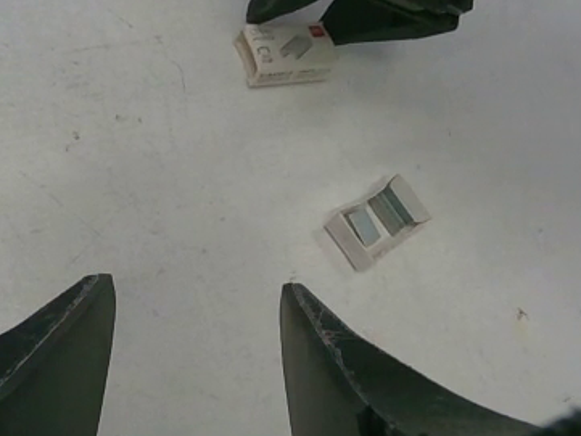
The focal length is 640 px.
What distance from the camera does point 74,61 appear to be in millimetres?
310

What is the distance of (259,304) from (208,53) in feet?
0.47

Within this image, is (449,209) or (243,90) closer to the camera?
(243,90)

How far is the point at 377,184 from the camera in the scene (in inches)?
14.31

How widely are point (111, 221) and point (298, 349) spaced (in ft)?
0.62

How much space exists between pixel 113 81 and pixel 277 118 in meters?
0.09

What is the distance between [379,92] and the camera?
15.35 inches

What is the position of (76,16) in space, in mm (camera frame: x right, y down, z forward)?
(-112, -105, 320)

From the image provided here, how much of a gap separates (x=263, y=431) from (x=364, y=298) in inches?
3.47

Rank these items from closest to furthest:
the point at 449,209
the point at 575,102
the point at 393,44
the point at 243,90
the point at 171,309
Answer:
1. the point at 171,309
2. the point at 243,90
3. the point at 449,209
4. the point at 393,44
5. the point at 575,102

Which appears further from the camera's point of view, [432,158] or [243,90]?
[432,158]

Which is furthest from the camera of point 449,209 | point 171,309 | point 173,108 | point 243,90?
point 449,209

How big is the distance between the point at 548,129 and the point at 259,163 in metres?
0.22

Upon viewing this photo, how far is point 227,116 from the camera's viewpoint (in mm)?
337

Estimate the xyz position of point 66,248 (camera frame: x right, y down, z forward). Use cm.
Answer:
(-10.0, 1.4, 27.3)

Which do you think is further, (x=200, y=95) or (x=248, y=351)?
(x=200, y=95)

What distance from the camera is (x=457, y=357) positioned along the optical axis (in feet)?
1.12

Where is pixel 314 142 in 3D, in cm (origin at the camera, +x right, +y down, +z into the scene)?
(1.2, -4.2, 35.5)

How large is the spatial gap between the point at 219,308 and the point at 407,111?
17.9cm

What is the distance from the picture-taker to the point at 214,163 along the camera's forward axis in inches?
12.70

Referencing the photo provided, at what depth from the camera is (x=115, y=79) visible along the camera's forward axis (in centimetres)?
31.6

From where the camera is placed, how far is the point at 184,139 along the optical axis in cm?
32.0

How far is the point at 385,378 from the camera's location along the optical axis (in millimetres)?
90
